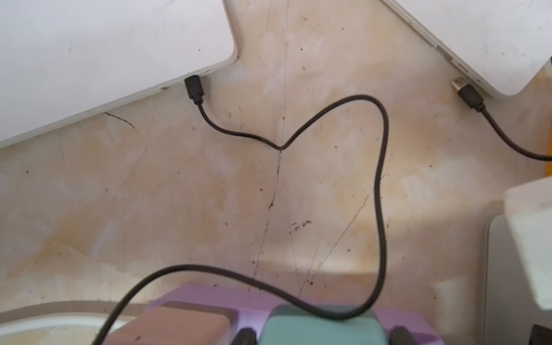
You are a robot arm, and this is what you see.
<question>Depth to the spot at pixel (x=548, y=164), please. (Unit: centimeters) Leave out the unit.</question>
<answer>15.7</answer>
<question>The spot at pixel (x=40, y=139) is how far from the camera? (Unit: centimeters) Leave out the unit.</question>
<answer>22.5</answer>
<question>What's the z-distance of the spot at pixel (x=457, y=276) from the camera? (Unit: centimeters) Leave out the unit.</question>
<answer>16.3</answer>
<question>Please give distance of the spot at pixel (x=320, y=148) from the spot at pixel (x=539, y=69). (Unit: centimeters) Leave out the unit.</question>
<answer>13.9</answer>
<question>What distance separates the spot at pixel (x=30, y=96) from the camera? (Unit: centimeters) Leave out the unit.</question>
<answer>21.4</answer>
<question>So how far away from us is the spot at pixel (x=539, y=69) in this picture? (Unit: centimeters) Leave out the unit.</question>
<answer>15.5</answer>
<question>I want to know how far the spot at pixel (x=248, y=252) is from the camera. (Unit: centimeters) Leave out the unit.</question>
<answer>18.9</answer>
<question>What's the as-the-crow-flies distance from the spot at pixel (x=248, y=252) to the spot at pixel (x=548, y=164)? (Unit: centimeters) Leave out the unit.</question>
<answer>19.2</answer>
